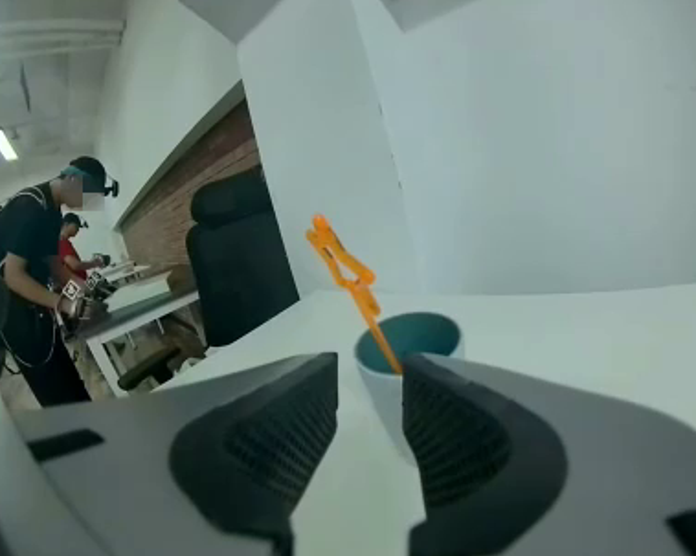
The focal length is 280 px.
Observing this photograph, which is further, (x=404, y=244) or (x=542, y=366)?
(x=404, y=244)

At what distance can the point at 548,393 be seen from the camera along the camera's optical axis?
7.2 cm

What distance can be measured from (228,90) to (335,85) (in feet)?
1.807

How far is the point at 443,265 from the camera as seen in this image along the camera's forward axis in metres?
0.575

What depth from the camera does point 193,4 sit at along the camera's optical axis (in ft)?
1.482

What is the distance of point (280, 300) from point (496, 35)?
92.9cm

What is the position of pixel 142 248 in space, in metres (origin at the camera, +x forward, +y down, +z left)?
(3.048, -0.267, 2.555)

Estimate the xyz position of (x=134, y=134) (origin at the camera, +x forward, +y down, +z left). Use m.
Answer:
(1.600, -0.970, 1.602)

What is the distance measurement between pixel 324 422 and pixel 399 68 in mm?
603

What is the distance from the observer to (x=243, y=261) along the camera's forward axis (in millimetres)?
937

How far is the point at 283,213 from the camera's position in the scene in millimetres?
696

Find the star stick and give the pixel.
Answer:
(342, 259)

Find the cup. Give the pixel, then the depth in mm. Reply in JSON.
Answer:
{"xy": [417, 342], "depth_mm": 230}

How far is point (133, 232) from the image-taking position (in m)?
3.181

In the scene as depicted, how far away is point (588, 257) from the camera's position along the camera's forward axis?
0.449m

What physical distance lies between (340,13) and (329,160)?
293 mm

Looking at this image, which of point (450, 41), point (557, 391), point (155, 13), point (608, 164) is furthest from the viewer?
point (155, 13)

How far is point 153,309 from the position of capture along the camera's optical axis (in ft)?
3.423
